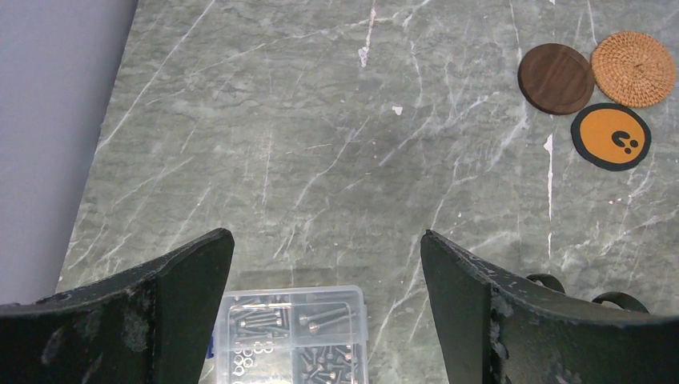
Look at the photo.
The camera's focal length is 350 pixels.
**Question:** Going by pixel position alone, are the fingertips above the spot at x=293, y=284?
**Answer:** Yes.

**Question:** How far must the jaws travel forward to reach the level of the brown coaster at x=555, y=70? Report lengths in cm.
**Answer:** Roughly 29.1 centimetres.

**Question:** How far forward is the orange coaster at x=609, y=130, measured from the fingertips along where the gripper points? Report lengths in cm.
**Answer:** Roughly 23.0 centimetres.

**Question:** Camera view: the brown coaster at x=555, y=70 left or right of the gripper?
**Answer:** Right.

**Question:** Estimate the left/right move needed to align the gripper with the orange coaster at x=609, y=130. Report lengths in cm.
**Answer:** 31.8 centimetres right.

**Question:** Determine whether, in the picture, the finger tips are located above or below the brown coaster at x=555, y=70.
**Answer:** Below.

